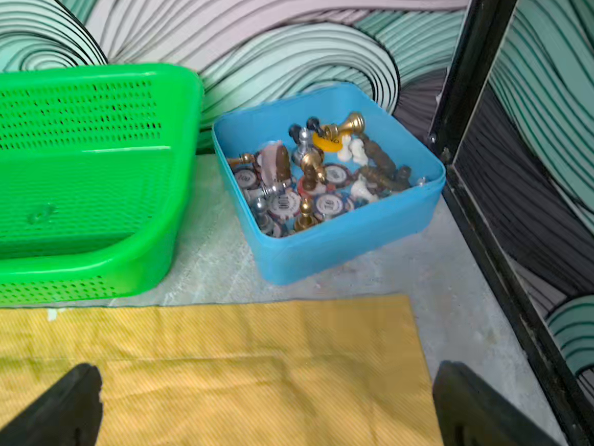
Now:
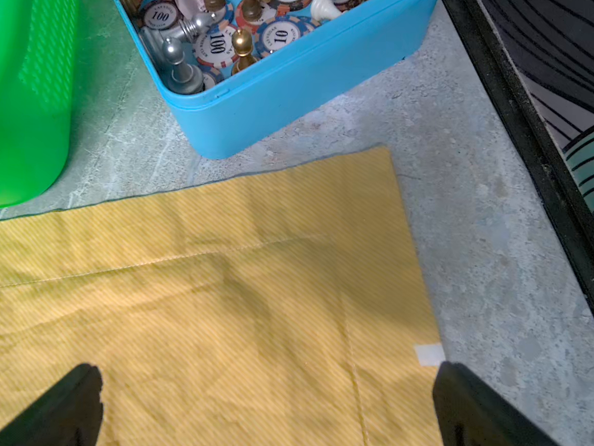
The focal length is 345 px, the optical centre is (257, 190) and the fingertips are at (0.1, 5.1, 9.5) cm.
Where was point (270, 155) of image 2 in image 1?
[318, 287]
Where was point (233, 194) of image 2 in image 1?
[290, 313]
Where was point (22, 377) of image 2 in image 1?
[113, 437]
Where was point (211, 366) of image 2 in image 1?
out of view
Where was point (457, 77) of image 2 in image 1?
[455, 250]
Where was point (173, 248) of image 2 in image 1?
[243, 348]
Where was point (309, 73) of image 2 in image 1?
[352, 234]
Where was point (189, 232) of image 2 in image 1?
[256, 338]
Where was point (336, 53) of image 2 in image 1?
[372, 224]
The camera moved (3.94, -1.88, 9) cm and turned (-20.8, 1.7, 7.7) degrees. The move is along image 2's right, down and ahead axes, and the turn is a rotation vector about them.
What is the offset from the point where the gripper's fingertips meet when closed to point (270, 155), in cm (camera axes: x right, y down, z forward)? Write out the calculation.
Match in image 1: (318, 287)
Lens distortion: small
Corrected for the turn = (318, 287) rotated by (20.8, -1.7, -7.7) degrees = (309, 151)
Shift in x = 309 - 270 = 39 px
Pixels from centre = 309 - 257 = 52 px
Depth = (focal length · move right - pixels from centre · move ahead) / shift = (345 · 3.94 - 52 · 9) / 39 = (1359.3 - 468) / 39 = 891.3 / 39 = 22.9 cm
Right of the camera = (x - centre x) · depth / focal length = (270 - 257) · 22.9 / 345 = 0.9 cm
Down from the camera = (y - centre y) · depth / focal length = (155 - 190) · 22.9 / 345 = -2.3 cm
Offset = (right, down, depth) - fingertips = (0.9, -2.3, 22.9) - (0.1, 5.1, 9.5) = (0.8, -7.4, 13.4) cm
If I closed now, would that point be between the fingertips? no
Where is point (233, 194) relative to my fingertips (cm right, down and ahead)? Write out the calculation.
Match in image 1: (290, 313)
Lens distortion: small
Corrected for the turn = (290, 313) rotated by (20.8, -1.7, -7.7) degrees = (285, 179)
Shift in x = 285 - 233 = 52 px
Pixels from centre = 285 - 257 = 28 px
Depth = (focal length · move right - pixels from centre · move ahead) / shift = (345 · 3.94 - 28 · 9) / 52 = (1359.3 - 252) / 52 = 1107.3 / 52 = 21.3 cm
Right of the camera = (x - centre x) · depth / focal length = (233 - 257) · 21.3 / 345 = -1.5 cm
Down from the camera = (y - centre y) · depth / focal length = (194 - 190) · 21.3 / 345 = 0.2 cm
Offset = (right, down, depth) - fingertips = (-1.5, 0.2, 21.3) - (0.1, 5.1, 9.5) = (-1.6, -4.9, 11.8) cm
If I closed now, would that point be between the fingertips? no
